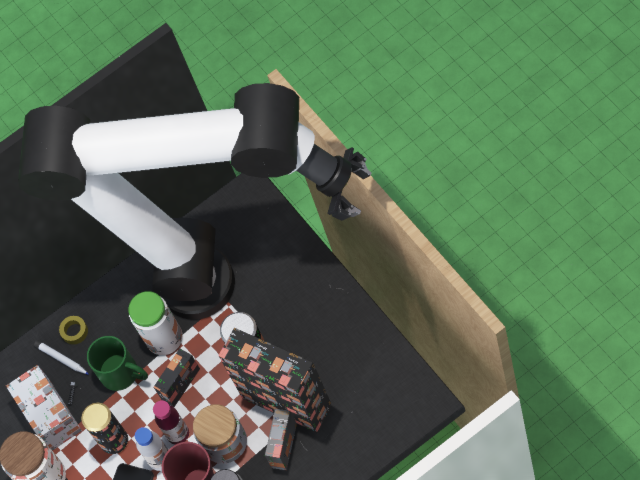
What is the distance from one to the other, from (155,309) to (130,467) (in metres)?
0.290

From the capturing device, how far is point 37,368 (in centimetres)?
363.8

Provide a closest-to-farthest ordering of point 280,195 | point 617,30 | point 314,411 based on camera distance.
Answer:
point 314,411 < point 280,195 < point 617,30

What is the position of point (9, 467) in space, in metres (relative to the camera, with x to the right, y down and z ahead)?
(-0.539, 0.395, 3.498)

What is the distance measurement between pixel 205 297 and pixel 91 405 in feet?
0.958

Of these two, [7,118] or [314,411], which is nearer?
[314,411]

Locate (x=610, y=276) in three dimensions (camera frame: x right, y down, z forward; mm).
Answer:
(648, 81, 4500)

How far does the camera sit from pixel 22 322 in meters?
4.174

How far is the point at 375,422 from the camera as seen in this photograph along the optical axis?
357.9 cm

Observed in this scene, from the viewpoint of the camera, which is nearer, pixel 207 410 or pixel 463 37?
pixel 207 410

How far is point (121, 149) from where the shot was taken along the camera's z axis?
323.1 centimetres

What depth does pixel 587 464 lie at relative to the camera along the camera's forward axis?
4.328 metres

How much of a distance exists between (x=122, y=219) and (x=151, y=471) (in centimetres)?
48.9

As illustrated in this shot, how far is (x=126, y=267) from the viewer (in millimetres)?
3784

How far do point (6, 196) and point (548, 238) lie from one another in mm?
1349

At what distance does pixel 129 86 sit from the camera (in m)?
3.784

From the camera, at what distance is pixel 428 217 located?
15.191 feet
